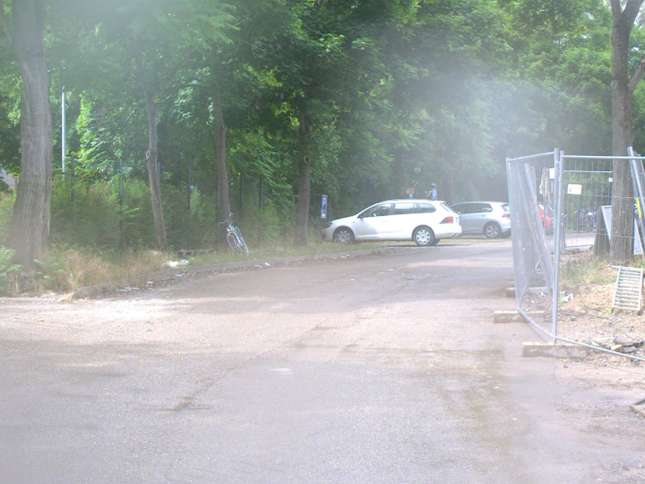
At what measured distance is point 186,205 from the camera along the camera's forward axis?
3101 cm

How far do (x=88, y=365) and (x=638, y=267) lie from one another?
1056 centimetres

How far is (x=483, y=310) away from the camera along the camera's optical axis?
18.6 m

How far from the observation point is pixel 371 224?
44.4 m

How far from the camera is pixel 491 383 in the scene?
38.1 feet

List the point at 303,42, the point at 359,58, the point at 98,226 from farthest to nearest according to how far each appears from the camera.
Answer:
the point at 359,58, the point at 303,42, the point at 98,226

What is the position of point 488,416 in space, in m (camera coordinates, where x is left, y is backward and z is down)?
(-1.20, -10.04, 1.25)

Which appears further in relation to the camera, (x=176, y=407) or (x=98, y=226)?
(x=98, y=226)

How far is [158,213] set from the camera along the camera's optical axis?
93.5 ft

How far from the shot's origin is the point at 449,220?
144ft

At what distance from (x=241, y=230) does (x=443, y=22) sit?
7.63 m

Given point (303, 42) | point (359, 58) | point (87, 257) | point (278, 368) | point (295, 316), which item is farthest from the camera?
point (359, 58)

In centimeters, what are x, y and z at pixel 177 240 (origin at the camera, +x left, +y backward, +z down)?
(282, -2709, -4)

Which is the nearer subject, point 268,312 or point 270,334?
point 270,334

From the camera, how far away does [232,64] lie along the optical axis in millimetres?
30305

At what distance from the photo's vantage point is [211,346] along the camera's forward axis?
1465 cm

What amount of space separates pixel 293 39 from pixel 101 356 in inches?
678

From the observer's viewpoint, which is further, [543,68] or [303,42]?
[543,68]

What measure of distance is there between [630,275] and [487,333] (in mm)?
5096

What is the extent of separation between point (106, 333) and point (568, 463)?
27.5 feet

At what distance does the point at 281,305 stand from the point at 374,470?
11.4 metres

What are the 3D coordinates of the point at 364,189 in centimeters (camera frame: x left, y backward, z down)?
(-157, -5150, -192)

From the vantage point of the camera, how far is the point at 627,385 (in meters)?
11.6
